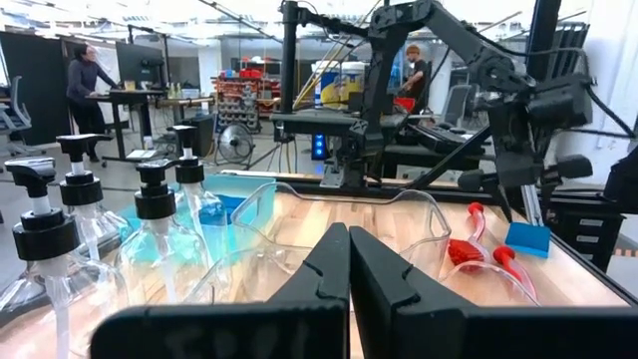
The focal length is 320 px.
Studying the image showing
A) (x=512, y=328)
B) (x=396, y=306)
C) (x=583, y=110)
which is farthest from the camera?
(x=583, y=110)

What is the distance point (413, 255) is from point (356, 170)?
1.236 ft

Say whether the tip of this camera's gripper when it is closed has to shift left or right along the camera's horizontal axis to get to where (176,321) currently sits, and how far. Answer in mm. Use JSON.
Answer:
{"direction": "left", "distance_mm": 26}

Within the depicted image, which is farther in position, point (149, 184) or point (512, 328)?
point (149, 184)

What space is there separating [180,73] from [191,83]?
7.90 inches

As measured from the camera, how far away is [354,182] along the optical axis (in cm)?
81.5

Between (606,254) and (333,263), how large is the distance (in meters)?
1.34

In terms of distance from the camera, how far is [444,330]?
0.04 meters

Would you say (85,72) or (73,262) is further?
(85,72)

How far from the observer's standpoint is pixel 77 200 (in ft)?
0.97

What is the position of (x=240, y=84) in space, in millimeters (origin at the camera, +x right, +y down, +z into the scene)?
(-1043, -1256, 4148)

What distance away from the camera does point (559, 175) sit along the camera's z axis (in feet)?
1.71

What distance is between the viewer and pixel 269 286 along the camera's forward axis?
41.2 cm

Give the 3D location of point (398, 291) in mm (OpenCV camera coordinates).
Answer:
(15, 22, 64)

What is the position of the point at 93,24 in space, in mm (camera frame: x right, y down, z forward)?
(-3152, -2170, 4402)

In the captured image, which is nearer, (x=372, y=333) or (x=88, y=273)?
(x=372, y=333)

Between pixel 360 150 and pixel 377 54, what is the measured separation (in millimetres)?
212

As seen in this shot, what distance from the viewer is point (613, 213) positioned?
3.247ft

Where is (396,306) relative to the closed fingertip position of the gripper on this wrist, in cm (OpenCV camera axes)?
(0.4, 0.4, -4.9)

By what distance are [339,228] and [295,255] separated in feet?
1.24

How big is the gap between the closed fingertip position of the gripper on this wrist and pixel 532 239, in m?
0.65

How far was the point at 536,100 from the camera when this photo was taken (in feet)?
1.57

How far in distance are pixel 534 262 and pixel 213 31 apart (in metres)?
4.92

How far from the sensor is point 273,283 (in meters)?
0.42

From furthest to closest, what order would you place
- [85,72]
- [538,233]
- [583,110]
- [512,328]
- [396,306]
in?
[85,72] > [538,233] > [583,110] > [396,306] > [512,328]

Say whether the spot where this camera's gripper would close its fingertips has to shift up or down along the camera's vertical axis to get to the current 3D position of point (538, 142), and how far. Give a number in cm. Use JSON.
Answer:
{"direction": "up", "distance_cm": 8.1}

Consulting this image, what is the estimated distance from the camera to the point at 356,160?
784mm
